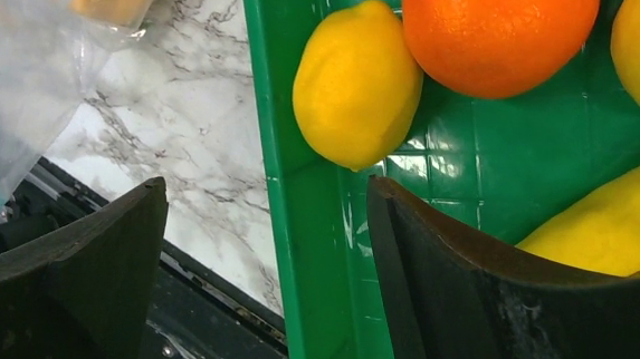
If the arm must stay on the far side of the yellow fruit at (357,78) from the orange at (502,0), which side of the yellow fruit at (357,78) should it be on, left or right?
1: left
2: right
1
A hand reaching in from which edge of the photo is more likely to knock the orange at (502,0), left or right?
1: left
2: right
2
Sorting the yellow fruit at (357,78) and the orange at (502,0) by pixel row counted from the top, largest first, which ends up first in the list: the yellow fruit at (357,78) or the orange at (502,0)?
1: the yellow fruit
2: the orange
1
